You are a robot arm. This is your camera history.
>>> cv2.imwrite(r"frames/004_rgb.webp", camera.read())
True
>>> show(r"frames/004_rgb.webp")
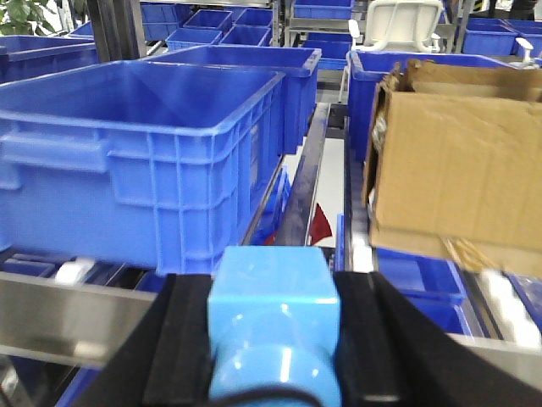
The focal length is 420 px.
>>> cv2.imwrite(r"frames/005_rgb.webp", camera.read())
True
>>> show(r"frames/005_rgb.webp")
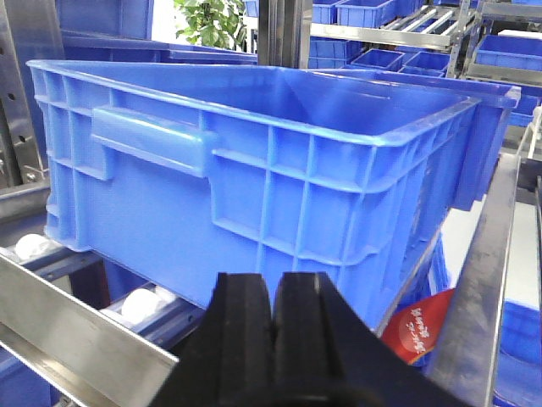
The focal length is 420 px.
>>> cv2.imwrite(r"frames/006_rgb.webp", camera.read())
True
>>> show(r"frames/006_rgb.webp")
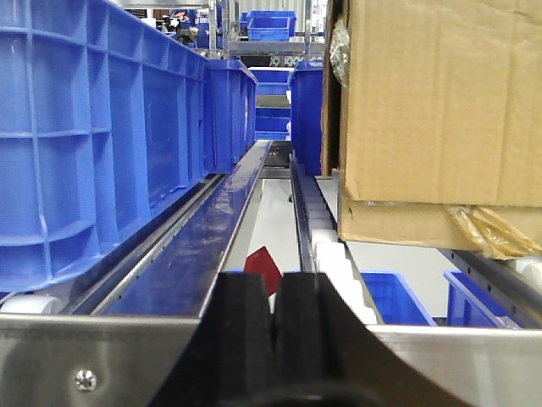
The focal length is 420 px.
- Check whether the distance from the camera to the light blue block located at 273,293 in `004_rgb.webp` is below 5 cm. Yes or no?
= no
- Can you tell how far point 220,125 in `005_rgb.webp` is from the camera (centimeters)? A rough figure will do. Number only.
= 26
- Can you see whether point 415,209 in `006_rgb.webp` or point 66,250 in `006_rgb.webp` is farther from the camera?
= point 415,209 in `006_rgb.webp`
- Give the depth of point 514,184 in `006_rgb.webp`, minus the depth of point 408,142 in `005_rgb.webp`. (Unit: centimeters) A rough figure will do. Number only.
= 6
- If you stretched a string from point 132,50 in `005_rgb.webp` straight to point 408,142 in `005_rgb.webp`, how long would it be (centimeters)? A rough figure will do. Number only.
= 58
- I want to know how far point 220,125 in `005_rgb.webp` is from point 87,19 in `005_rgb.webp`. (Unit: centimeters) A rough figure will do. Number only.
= 78
